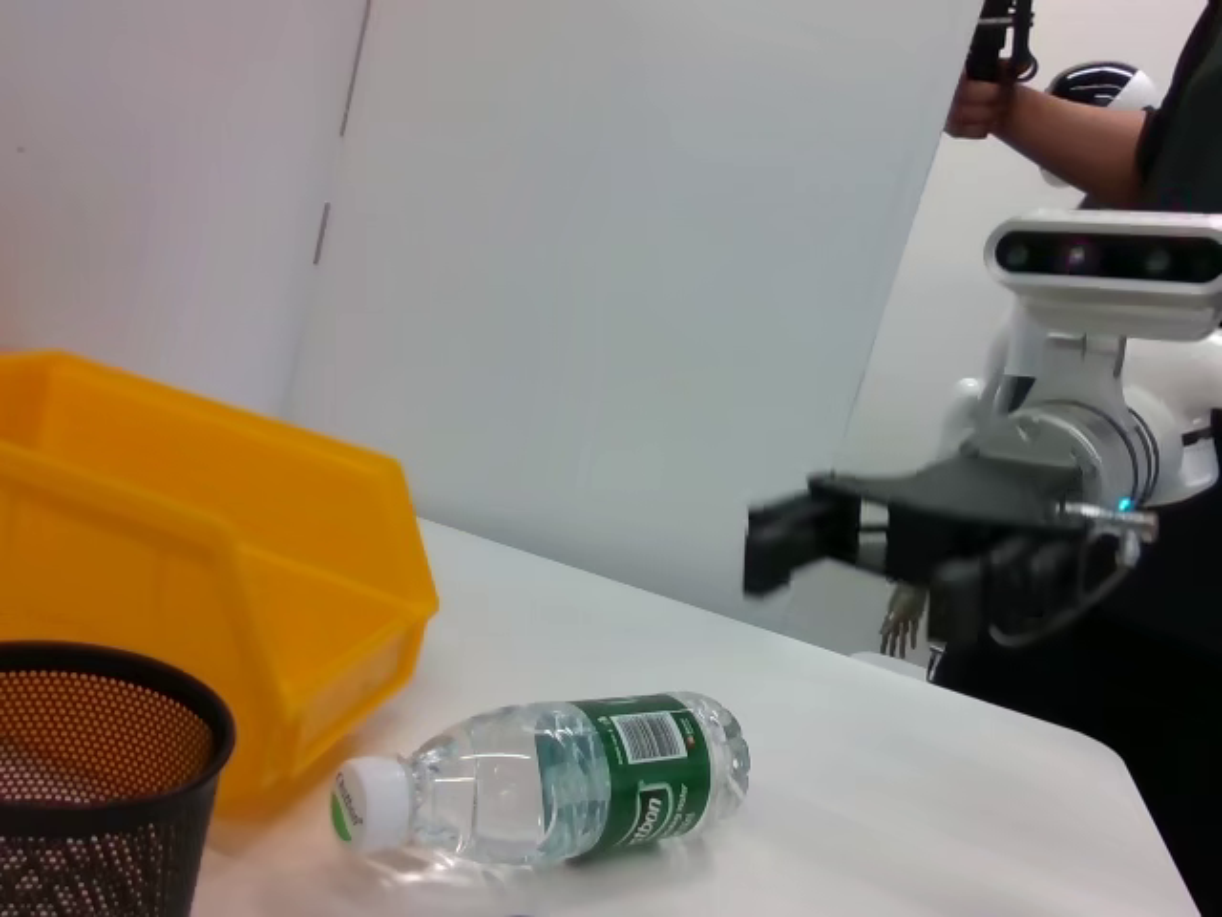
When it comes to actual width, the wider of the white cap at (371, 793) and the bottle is the bottle.
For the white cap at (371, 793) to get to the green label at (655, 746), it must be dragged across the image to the right.
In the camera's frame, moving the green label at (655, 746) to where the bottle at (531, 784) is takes 2 inches to the left, 0 inches down and 1 inch back.
